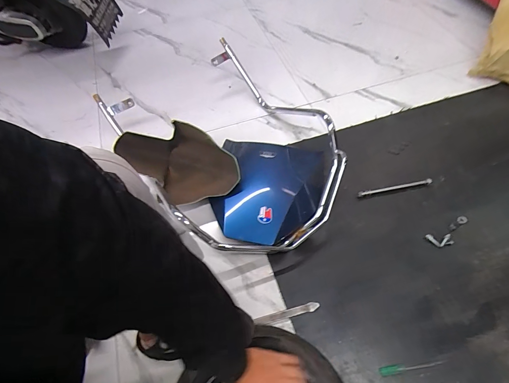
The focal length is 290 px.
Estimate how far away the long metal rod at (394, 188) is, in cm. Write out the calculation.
Edges: (357, 195), (432, 180)
Real span ≈ 24.1 cm
Apparent span = sqrt((432 - 357)^2 + (195 - 180)^2) = 76 px
Distance from the camera = focal length * real span / apparent span = 290 * 24.1 / 76 = 92.0 cm
